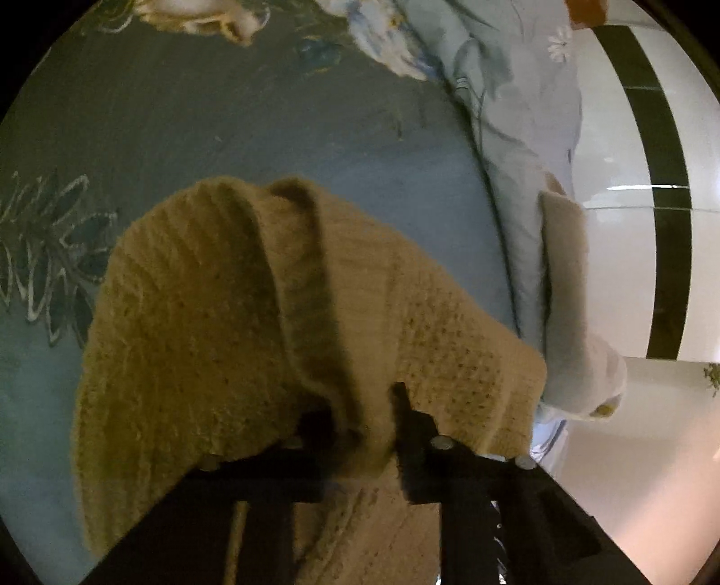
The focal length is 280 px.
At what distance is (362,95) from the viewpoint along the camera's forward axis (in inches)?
6.05

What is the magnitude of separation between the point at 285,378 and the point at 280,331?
0.02 meters

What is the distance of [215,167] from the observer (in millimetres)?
98

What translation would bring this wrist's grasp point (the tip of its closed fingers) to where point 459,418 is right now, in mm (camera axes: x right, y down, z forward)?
(51, 20, 5)

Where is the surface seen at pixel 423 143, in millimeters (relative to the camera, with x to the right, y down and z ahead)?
(52, -148, 200)

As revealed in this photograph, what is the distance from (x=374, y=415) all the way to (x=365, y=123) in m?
0.18

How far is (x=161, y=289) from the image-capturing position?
0.08 m

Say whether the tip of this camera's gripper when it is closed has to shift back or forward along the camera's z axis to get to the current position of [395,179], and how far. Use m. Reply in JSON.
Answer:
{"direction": "forward", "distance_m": 0.046}

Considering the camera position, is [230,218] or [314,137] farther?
[314,137]

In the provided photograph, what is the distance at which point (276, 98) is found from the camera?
0.11 meters

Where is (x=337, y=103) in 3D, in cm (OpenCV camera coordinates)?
(-1.7, -13.9, 14.0)

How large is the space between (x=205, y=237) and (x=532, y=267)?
0.34 metres

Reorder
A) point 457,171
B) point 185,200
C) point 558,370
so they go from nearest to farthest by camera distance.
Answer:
1. point 185,200
2. point 457,171
3. point 558,370

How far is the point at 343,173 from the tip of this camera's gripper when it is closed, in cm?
12.1

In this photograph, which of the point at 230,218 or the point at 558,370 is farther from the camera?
the point at 558,370

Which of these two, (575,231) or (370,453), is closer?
(370,453)

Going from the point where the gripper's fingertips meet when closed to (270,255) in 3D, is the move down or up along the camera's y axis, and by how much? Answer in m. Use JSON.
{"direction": "up", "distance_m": 0.057}

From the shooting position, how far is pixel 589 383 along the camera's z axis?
28.1 centimetres

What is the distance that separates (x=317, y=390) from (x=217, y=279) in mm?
57

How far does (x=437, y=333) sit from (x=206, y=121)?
0.508 ft

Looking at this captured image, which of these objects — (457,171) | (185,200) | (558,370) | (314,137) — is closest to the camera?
(185,200)

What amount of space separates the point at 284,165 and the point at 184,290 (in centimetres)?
8.0

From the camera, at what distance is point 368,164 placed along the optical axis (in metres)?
0.16

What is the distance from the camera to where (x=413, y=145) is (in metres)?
0.19

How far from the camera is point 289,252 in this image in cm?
9.9

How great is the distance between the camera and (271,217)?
9.5 cm

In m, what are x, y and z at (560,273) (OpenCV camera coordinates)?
(0.243, -0.053, 0.275)
